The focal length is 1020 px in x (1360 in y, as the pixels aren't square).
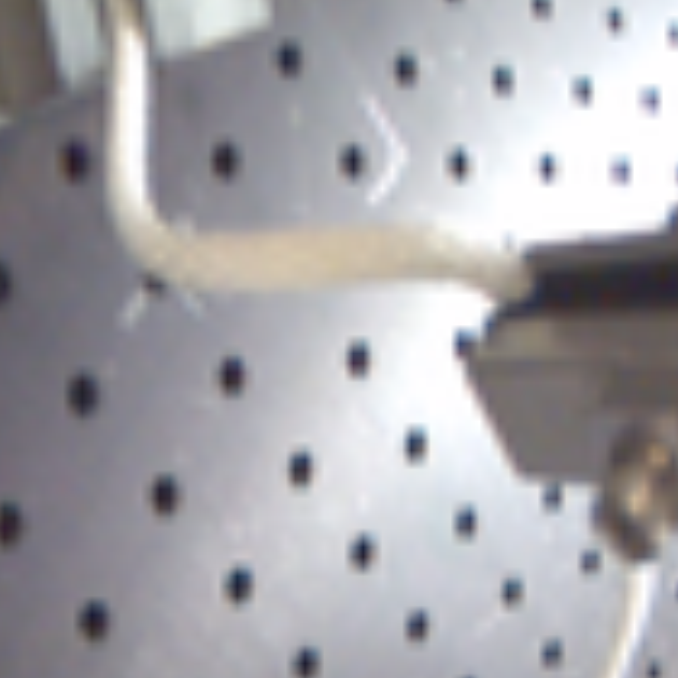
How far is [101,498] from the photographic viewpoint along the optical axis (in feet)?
0.644

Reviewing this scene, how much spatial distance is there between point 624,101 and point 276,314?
0.444 feet

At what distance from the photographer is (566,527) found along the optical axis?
28.5 cm

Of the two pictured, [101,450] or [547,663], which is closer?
[101,450]

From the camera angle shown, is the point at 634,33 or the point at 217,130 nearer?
the point at 217,130

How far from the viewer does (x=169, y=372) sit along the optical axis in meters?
0.205

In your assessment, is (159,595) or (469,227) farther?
(469,227)

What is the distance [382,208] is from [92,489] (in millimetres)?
86

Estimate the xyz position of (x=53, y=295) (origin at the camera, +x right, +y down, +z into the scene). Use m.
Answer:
(-0.054, -0.006, 0.189)

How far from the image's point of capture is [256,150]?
21.6 cm

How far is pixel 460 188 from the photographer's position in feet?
0.835

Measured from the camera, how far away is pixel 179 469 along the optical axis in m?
0.207

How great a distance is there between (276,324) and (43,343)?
2.11 inches

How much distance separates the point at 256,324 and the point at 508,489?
8.7 centimetres

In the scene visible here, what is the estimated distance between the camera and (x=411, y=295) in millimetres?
245

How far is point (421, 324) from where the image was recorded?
0.810 feet

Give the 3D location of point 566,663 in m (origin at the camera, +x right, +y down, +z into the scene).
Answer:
(0.067, 0.071, 0.287)
